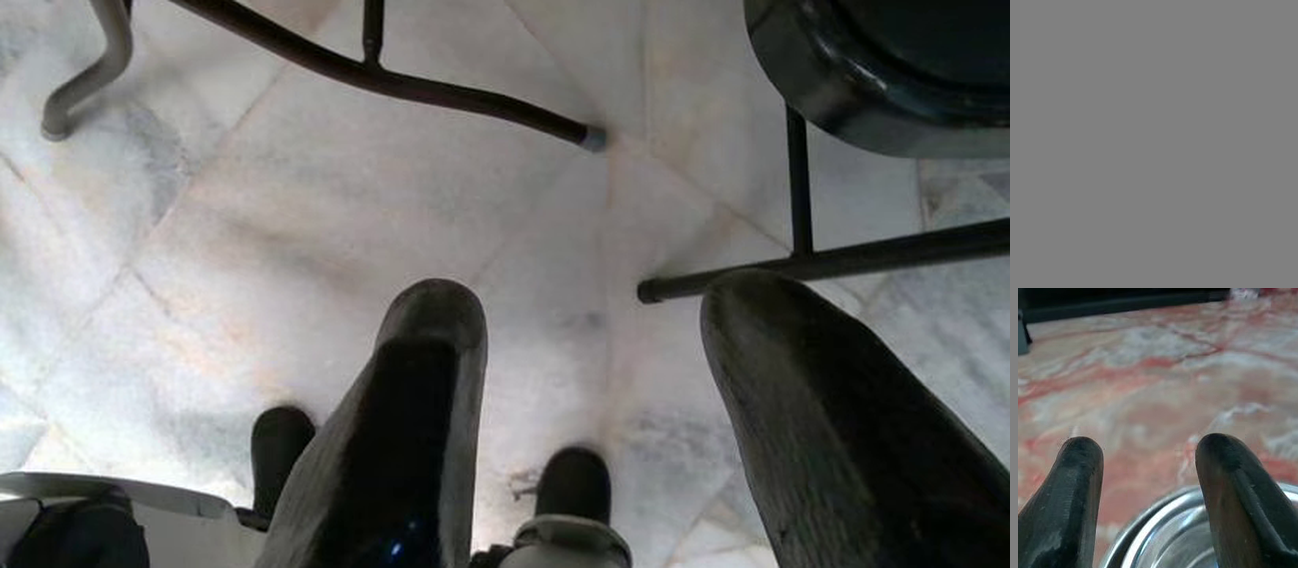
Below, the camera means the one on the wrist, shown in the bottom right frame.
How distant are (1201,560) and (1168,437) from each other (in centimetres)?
15.9

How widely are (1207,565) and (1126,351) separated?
17.16 inches

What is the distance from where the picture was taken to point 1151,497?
26.1cm

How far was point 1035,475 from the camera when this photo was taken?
289mm

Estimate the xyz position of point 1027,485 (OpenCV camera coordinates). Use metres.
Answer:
(-0.128, 0.056, 0.278)

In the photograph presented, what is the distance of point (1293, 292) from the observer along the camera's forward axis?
1.308 metres

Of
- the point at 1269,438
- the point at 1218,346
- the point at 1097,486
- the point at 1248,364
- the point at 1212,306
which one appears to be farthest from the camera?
the point at 1212,306

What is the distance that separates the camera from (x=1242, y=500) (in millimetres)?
71

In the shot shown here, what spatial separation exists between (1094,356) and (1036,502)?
0.508 metres

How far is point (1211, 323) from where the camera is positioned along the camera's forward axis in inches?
25.86

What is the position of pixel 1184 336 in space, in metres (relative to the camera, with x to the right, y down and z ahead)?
(0.050, -0.179, 0.596)

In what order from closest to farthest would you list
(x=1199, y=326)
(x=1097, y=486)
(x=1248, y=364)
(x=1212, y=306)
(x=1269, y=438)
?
(x=1097, y=486) → (x=1269, y=438) → (x=1248, y=364) → (x=1199, y=326) → (x=1212, y=306)

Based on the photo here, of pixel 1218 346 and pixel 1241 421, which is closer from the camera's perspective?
pixel 1241 421

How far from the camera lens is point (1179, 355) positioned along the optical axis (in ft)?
1.703

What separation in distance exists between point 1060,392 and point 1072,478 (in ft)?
1.275

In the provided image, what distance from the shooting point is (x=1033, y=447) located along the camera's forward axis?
32.6 cm

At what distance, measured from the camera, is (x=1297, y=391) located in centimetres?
39.9

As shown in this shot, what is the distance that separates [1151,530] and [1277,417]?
0.772 ft

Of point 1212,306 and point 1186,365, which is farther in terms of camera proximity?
point 1212,306

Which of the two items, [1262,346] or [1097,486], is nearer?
[1097,486]

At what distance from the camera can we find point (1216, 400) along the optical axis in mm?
388

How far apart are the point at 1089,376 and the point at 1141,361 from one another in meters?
0.095

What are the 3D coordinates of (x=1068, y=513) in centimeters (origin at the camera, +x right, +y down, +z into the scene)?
(-1.9, 1.8, 6.0)
